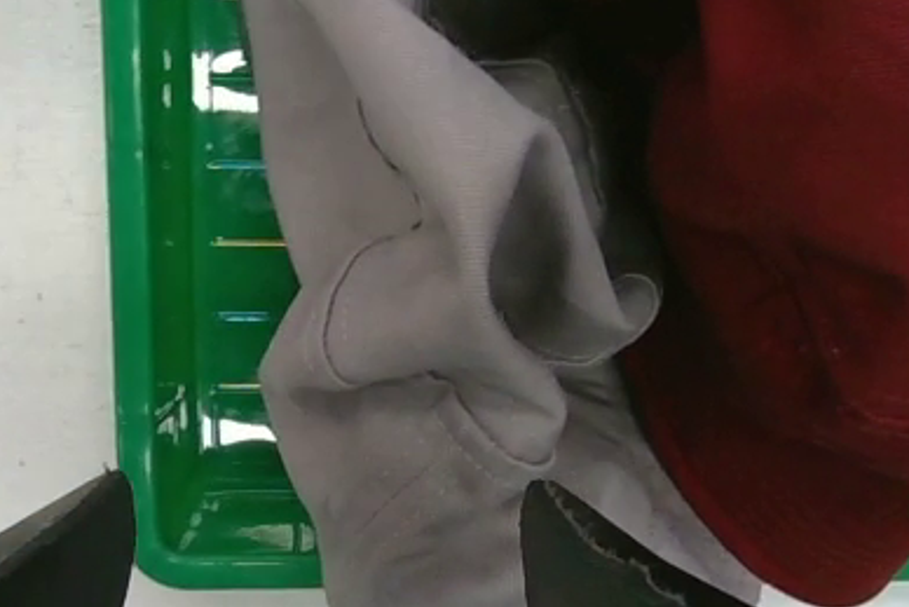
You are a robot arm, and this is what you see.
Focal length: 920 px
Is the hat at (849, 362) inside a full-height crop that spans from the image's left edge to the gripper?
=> no
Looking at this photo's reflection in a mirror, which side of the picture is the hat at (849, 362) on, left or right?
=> left
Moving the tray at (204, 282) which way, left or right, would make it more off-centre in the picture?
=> left
